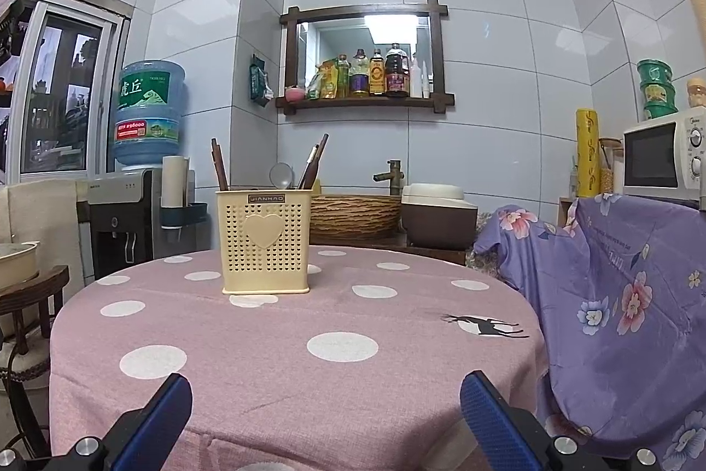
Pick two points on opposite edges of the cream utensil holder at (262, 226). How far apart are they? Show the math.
Actual span ≈ 13.0 cm
Edge pixels: (219, 242), (308, 241)
Apparent span = √((308 − 219)² + (242 − 241)²) = 89 px
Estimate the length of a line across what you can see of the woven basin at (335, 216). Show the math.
Actual span ≈ 13.6 cm
Edge pixels: (355, 195), (355, 238)
Apparent span = 238 − 195 = 43 px
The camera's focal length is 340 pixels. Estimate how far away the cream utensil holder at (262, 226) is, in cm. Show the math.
Distance from the camera = focal length × actual span ÷ apparent span = 340 × 13.0 ÷ 89 = 49.7 cm
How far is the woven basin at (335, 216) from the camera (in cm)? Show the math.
Distance from the camera = focal length × actual span ÷ apparent span = 340 × 13.6 ÷ 43 = 107.5 cm
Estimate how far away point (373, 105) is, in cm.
127.1
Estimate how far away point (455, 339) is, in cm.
34.3
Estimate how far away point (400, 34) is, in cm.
117.6
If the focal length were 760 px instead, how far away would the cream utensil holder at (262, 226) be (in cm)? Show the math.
Distance from the camera = focal length × actual span ÷ apparent span = 760 × 13.0 ÷ 89 = 111.0 cm
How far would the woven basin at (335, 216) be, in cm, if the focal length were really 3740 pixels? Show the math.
Distance from the camera = focal length × actual span ÷ apparent span = 3740 × 13.6 ÷ 43 = 1182.9 cm
